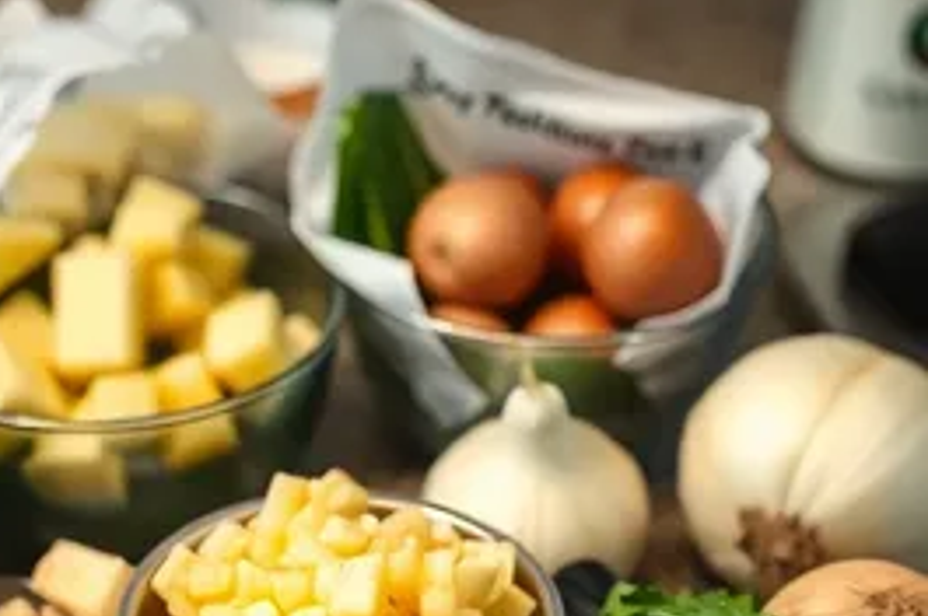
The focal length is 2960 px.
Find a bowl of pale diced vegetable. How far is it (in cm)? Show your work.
Pixel: (120, 341)
Endpoints: (75, 537), (176, 103)
Size in pixels = sqrt((176 - 75)**2 + (537 - 103)**2) = 446 px
Real size ~ 14.3 cm
Distance = focal length * real size / size in pixels = 2960 * 14.3 / 446 = 94.9 cm
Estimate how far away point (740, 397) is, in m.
0.926
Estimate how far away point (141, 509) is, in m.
0.941
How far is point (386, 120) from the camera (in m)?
1.016
